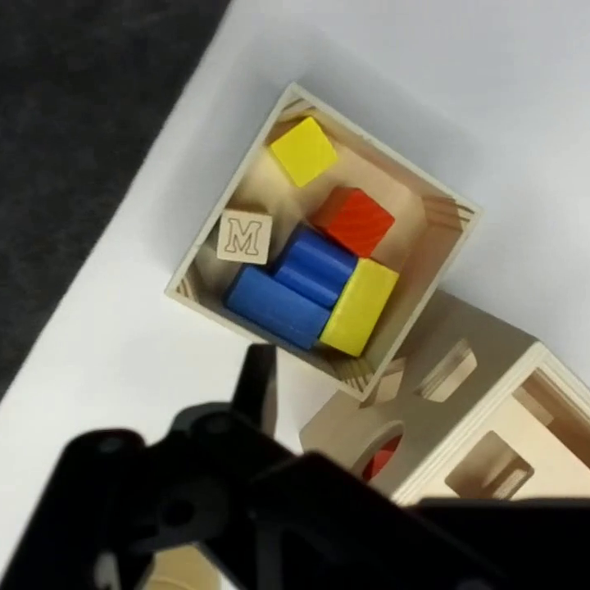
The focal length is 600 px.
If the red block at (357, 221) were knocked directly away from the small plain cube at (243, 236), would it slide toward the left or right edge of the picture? right
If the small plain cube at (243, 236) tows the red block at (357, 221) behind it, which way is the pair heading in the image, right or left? left
